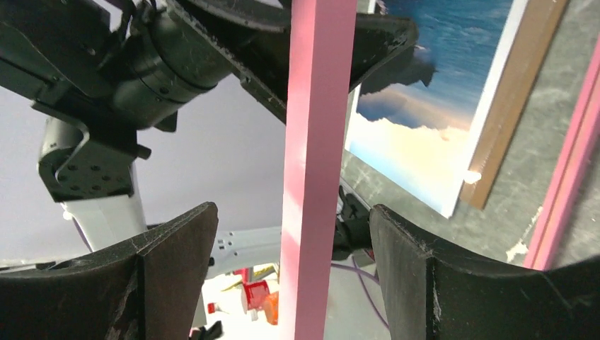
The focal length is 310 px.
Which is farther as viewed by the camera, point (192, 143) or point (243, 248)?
point (192, 143)

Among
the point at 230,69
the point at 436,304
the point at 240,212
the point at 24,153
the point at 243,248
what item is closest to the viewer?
the point at 436,304

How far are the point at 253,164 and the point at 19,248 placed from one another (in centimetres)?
57.2

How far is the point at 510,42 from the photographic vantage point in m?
0.361

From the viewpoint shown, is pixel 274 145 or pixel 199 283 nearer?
pixel 199 283

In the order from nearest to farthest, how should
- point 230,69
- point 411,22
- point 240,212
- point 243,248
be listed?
point 411,22 → point 230,69 → point 243,248 → point 240,212

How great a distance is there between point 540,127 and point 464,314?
0.376m

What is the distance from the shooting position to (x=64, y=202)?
0.249 metres

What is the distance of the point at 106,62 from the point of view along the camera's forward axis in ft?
0.627

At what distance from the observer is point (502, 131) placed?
0.380 metres

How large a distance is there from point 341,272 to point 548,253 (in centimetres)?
48.9

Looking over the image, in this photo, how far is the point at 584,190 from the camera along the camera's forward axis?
0.313 m

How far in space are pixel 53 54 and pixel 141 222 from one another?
19.5cm

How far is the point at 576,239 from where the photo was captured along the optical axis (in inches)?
12.73

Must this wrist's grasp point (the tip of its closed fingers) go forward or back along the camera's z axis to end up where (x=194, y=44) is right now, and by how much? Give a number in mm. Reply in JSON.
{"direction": "forward", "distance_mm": 28}

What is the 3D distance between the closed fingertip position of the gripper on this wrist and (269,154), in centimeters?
65.1

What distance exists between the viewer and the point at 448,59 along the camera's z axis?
440mm

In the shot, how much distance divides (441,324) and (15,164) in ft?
2.735

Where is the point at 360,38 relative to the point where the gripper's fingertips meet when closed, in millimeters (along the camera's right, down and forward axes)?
(34, -86, 10)

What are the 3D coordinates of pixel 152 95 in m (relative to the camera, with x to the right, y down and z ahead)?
(-0.103, -0.049, 0.206)

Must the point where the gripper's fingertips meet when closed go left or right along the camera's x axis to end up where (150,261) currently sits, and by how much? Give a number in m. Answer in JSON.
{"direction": "left", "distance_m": 0.037}

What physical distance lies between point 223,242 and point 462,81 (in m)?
0.416

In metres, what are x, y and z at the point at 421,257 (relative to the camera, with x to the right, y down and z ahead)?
(0.031, 0.024, 0.082)

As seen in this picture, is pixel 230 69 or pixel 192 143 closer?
pixel 230 69

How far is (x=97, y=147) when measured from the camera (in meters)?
0.213

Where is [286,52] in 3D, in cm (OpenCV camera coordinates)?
(-1.0, -5.9, 15.6)

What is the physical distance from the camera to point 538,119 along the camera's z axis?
0.345 metres
